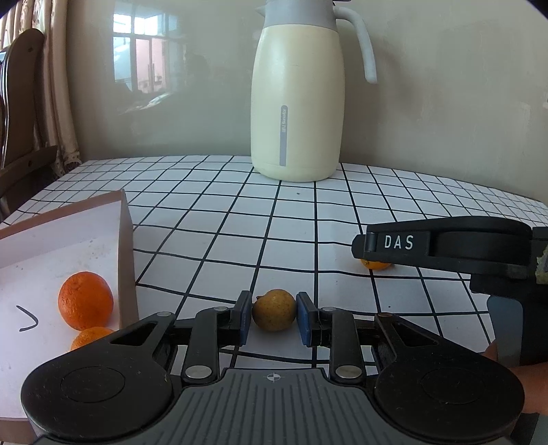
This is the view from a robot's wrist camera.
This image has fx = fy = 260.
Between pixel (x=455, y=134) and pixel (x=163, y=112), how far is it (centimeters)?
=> 58.6 cm
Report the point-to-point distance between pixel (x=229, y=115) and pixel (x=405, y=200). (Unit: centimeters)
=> 33.7 cm
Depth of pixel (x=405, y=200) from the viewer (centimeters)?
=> 31.3 cm
